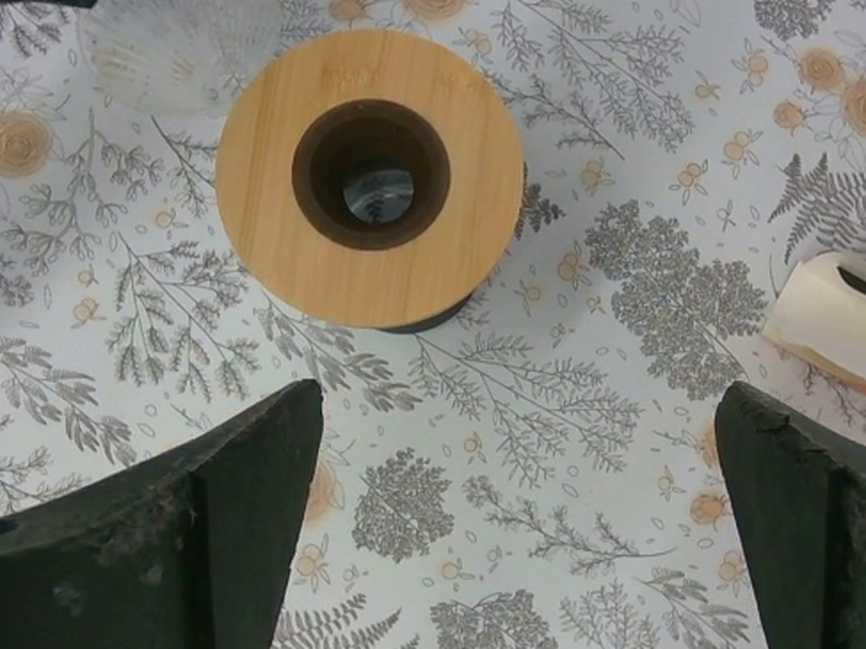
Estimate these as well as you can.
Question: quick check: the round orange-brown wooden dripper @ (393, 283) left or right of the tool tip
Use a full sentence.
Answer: The lateral correction needed for the round orange-brown wooden dripper @ (393, 283) is to the left.

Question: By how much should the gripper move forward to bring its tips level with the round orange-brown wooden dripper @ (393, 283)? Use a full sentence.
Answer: Moving straight along its axis, the tool tip reaches the level of the round orange-brown wooden dripper @ (393, 283) after 100 mm.

